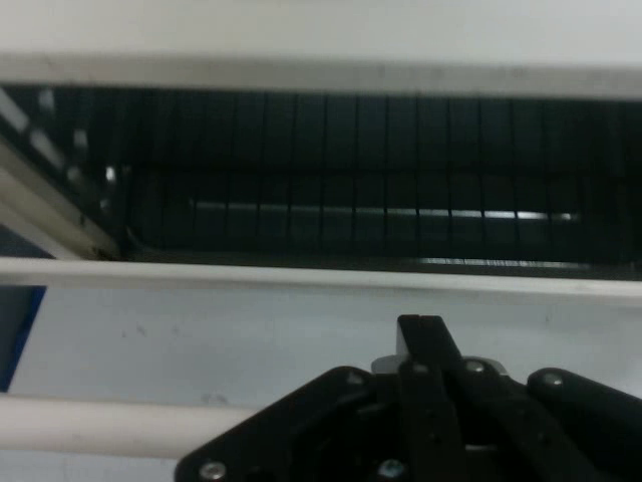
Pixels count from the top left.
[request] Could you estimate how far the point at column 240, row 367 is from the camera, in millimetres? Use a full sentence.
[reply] The distance from the camera to the point at column 240, row 367 is 448 millimetres.
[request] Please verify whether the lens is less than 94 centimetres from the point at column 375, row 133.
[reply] Yep
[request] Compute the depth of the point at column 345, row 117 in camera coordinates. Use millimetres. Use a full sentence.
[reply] The point at column 345, row 117 is at a depth of 446 millimetres.
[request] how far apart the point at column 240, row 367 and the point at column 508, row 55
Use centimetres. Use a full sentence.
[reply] The point at column 508, row 55 lies at a distance from the point at column 240, row 367 of about 33.0 centimetres.
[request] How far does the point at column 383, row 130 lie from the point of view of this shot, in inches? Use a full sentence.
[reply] The depth of the point at column 383, row 130 is 17.4 inches.
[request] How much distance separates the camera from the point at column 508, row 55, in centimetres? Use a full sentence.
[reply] The distance between the lens and the point at column 508, row 55 is 17.4 centimetres.
